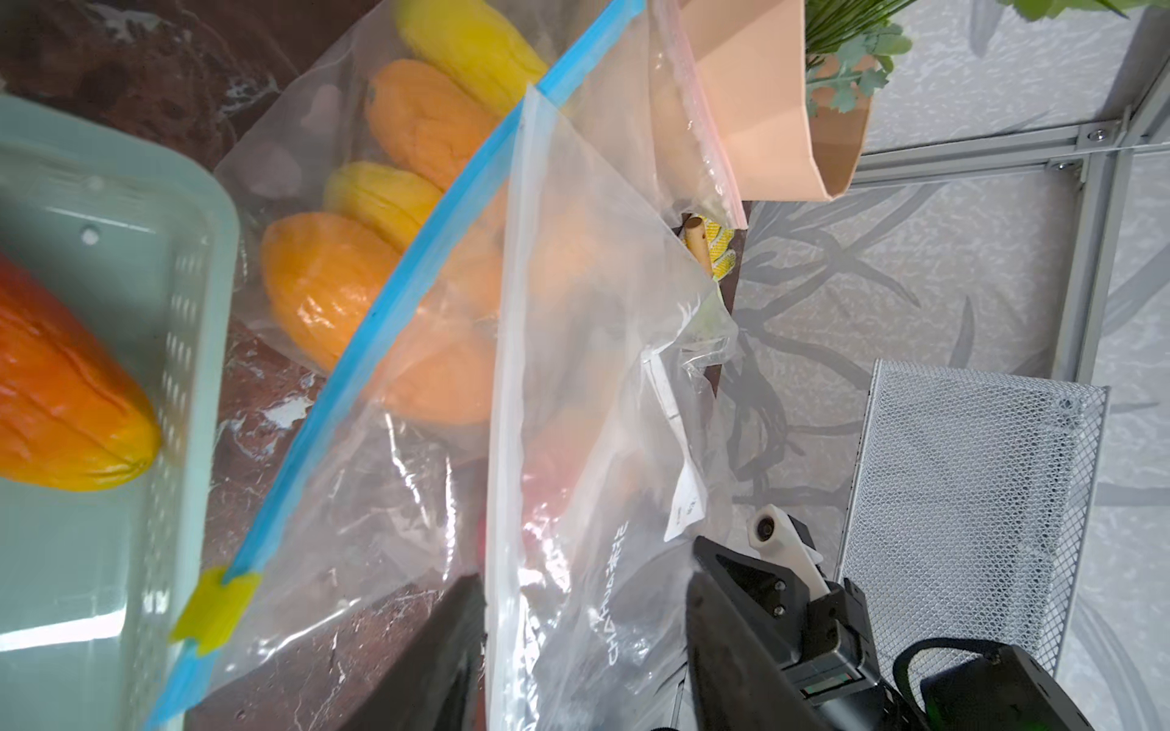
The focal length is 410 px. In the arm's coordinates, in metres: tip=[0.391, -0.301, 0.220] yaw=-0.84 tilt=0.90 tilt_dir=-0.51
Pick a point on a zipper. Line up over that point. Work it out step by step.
Zipper: at (404, 279)
Going straight down, the gripper lands at: (298, 409)
Error right in the picture ≈ -0.006 m (measured parallel to the ground, though from here the point appears right of the landing spot)
Error up in the picture ≈ 0.067 m
Picture right, in the arm's axes = (cos(yaw), sin(yaw)) = (cos(-0.84), sin(-0.84)) = (0.667, -0.745)
Picture up, in the arm's axes = (-sin(yaw), cos(yaw)) = (0.745, 0.667)
Move = error right × picture right + error up × picture up = -0.006 × (0.667, -0.745) + 0.067 × (0.745, 0.667) = (0.046, 0.049) m
Goal = tip + move = (0.391, -0.301) + (0.046, 0.049) = (0.437, -0.252) m
Length of the move = √(0.046² + 0.049²) = 0.067 m
Lined up before the move (within 0.02 m)? 0.067 ≥ 0.02, so no
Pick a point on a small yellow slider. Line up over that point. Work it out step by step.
Small yellow slider: at (216, 602)
Going straight down, the gripper lands at: (298, 409)
Error right in the picture ≈ -0.056 m
Error up in the picture ≈ 0.006 m (measured parallel to the ground, though from here the point appears below the landing spot)
Picture right, in the arm's axes = (cos(yaw), sin(yaw)) = (cos(-0.84), sin(-0.84)) = (0.667, -0.745)
Picture up, in the arm's axes = (-sin(yaw), cos(yaw)) = (0.745, 0.667)
Move = error right × picture right + error up × picture up = -0.056 × (0.667, -0.745) + 0.006 × (0.745, 0.667) = (-0.033, 0.046) m
Goal = tip + move = (0.391, -0.301) + (-0.033, 0.046) = (0.358, -0.255) m
Length of the move = √((-0.033)² + 0.046²) = 0.057 m
Lined up before the move (within 0.02 m)? 0.057 ≥ 0.02, so no
